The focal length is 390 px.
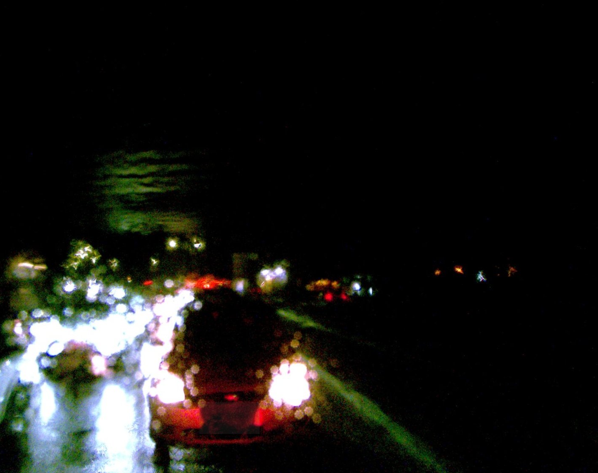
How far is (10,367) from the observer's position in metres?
3.65

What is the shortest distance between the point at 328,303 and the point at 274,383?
947 inches

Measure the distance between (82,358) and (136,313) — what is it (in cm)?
332

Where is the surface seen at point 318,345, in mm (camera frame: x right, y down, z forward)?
(522, 2807, 10006)

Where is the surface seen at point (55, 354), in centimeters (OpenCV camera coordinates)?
(-501, 238, 703)

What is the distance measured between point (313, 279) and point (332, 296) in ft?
139

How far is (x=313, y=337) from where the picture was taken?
1174 centimetres

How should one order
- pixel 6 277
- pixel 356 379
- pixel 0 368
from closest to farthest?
pixel 0 368, pixel 356 379, pixel 6 277

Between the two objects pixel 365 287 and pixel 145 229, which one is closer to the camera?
pixel 145 229

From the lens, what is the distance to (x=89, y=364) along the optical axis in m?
7.27

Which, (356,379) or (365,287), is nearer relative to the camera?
(356,379)

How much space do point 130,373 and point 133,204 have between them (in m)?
8.85

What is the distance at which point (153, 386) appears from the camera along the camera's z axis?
3.49m

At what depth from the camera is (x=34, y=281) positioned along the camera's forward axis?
21421 millimetres

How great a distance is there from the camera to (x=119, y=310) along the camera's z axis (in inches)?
355

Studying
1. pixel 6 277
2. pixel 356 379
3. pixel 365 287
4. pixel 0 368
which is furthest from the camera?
pixel 365 287

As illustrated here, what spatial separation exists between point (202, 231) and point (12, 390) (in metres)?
18.6

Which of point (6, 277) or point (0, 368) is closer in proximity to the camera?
point (0, 368)

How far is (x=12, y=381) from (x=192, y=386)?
2089 mm

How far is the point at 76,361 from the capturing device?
717 centimetres

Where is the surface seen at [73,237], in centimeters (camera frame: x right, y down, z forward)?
(-1370, -12, 2191)

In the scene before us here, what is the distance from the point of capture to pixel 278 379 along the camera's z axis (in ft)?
12.0

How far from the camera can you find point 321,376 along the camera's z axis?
6643mm
